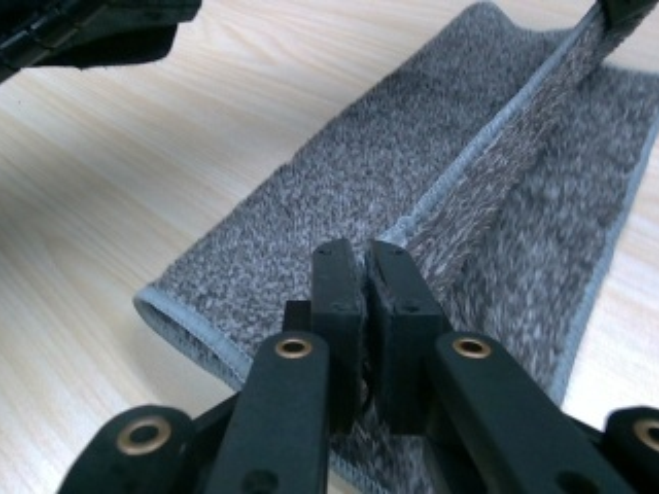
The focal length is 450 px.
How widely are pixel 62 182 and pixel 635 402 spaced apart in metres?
0.259

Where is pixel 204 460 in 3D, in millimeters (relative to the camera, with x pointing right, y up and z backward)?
(-17, -30, -62)

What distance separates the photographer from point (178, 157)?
229 millimetres

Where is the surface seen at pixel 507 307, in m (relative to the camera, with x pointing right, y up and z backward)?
(0.067, -0.023, -0.170)

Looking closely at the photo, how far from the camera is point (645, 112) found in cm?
24.4

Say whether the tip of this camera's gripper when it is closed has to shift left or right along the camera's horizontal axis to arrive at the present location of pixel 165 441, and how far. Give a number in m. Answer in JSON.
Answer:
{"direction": "left", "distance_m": 0.026}

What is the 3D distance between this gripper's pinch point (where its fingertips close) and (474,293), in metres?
0.079

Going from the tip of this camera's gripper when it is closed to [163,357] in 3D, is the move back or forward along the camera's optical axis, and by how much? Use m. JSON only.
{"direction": "forward", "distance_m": 0.049}

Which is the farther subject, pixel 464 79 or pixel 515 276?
pixel 464 79

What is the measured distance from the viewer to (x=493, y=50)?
28.1cm

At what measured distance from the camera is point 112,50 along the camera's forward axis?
6.36 inches

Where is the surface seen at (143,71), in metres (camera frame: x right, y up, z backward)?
(-0.120, 0.113, -0.283)

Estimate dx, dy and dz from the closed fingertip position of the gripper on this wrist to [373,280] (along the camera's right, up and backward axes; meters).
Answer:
(0.003, 0.000, 0.023)

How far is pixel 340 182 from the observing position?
0.213m

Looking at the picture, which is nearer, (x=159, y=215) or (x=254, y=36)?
(x=159, y=215)

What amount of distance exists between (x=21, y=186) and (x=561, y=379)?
9.92 inches

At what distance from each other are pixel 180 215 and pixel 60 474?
11.1 cm

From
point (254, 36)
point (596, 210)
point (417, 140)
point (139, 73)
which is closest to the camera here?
point (596, 210)

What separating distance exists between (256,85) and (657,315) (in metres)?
0.233

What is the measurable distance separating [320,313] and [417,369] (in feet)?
0.062

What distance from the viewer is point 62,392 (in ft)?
0.501

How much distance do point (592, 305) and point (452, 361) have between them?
13.5cm

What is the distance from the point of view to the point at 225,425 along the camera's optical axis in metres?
0.067

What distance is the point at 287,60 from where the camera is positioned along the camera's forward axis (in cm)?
28.9

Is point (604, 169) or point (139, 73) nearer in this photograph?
point (604, 169)

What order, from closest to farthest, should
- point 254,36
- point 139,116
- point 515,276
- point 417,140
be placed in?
point 515,276 → point 417,140 → point 139,116 → point 254,36

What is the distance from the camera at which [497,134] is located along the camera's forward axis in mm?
180
